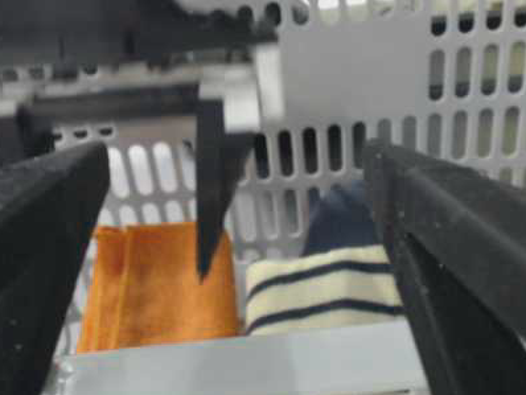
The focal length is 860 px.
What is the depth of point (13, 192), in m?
0.115
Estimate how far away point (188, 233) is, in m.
0.407
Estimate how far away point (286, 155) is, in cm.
45.5
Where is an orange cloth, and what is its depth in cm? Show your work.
Position in the image: (147, 300)
Endpoints: (90, 290), (232, 277)
Span in the image = sqrt((232 - 90)^2 + (290 - 277)^2) = 143 px
Physical span ≈ 6.5 cm
Distance from the camera = focal length * physical span / span in the image = 860 * 6.5 / 143 = 39.1 cm
